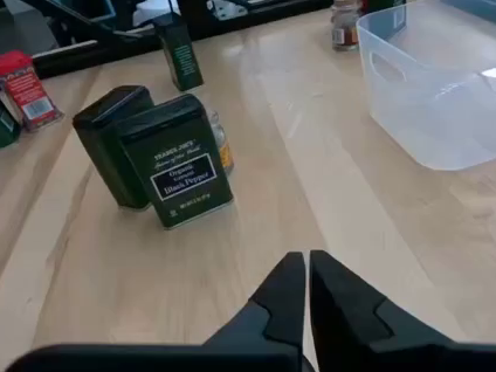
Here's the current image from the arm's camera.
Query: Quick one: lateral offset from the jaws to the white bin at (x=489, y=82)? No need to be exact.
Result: 13 cm to the right
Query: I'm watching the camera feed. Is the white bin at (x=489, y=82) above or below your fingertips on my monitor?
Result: above
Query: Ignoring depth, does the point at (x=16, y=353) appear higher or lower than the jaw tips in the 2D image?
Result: lower
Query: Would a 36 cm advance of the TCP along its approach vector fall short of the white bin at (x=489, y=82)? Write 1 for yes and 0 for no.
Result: 0
